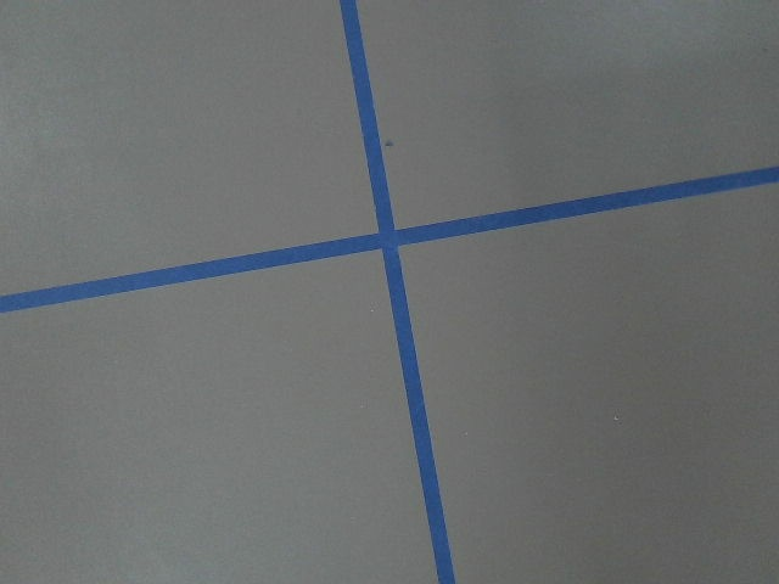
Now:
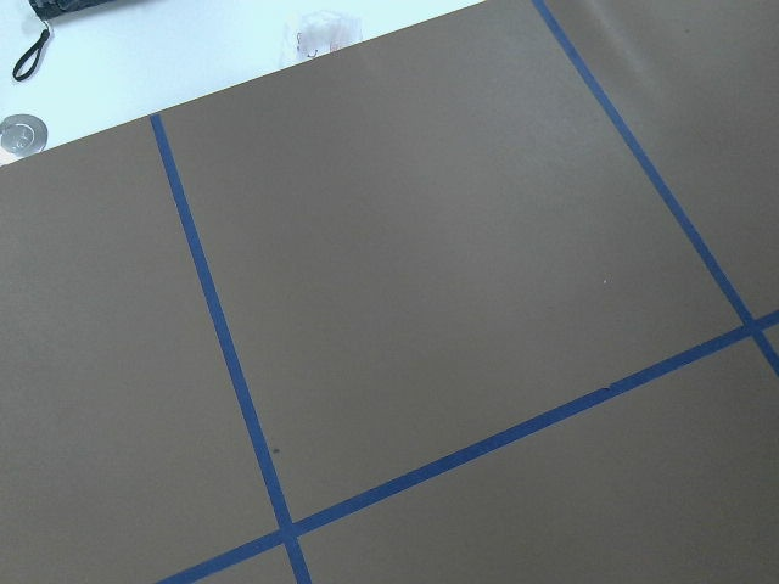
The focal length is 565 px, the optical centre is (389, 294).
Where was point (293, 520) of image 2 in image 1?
[397, 226]
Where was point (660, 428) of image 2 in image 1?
out of view
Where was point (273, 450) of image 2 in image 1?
[386, 142]
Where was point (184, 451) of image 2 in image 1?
[278, 119]
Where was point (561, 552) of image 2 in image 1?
[693, 330]
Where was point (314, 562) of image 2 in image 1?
[413, 277]
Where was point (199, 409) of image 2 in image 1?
[302, 72]
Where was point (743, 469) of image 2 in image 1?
out of view
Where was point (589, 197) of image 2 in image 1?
out of view
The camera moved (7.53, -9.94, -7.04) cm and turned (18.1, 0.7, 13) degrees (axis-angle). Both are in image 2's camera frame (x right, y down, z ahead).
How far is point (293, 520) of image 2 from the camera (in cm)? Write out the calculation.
In image 1: (397, 226)
Lens distortion: small
With the camera's turn undone = (397, 226) rotated by (-18.1, -0.7, -13) degrees = (395, 405)
Parallax in y = 405 - 520 = -115 px
Pixels from centre = 405 - 294 = 111 px
Depth = (focal length * move down - pixels from centre * move ahead) / parallax = (565 * (-9.94) - 111 * (-7.04)) / (-115) = (-5616.1 - (-781.44)) / (-115) = -4834.66 / (-115) = 42.0 cm
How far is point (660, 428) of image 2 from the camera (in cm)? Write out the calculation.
In image 1: out of view, so can't triangulate
Depth by eye ~ 43.9 cm
